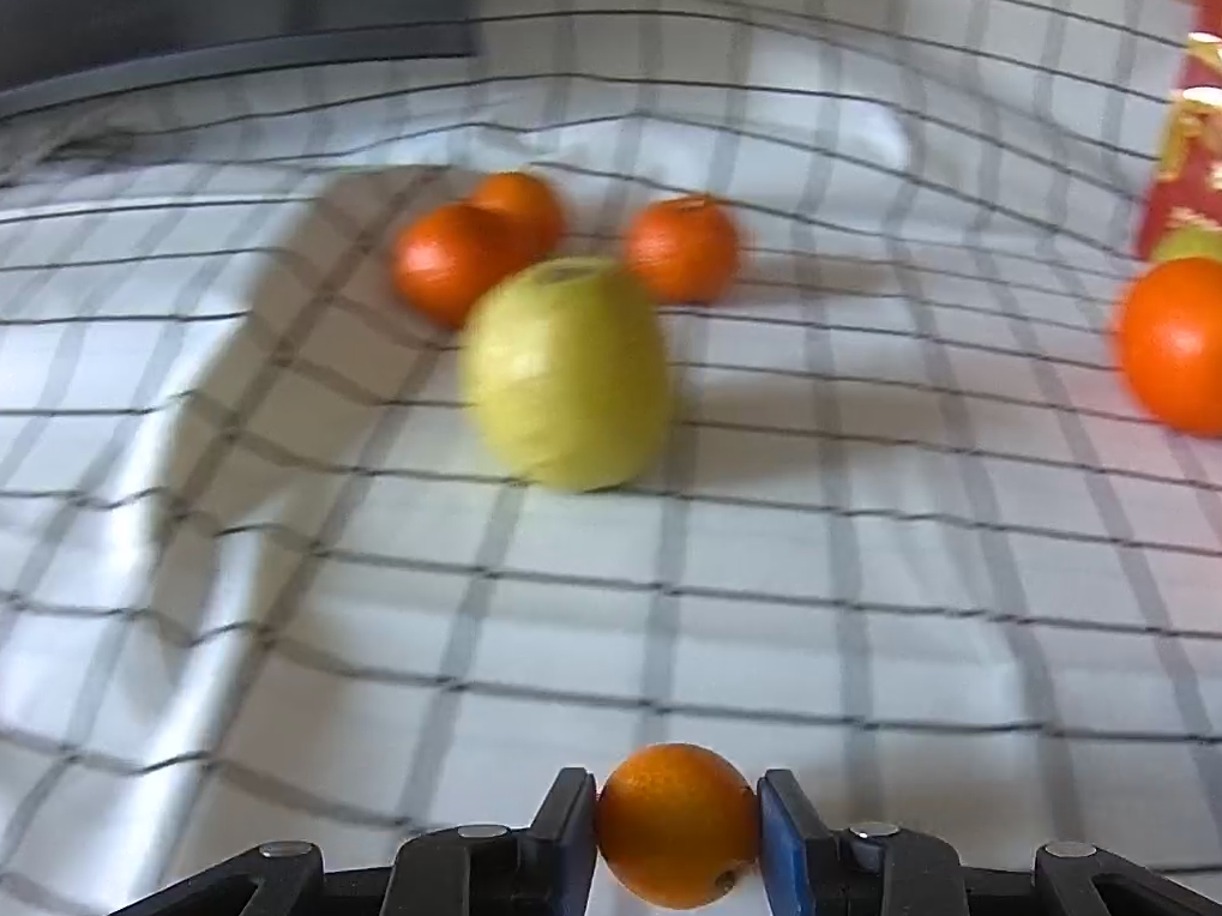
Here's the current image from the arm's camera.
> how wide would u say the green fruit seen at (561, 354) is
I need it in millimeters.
56 mm
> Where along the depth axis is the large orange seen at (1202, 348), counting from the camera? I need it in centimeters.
26.6 cm
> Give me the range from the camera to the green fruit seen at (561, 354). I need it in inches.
8.8 in
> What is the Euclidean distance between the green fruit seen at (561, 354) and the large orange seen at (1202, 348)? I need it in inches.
8.6 in
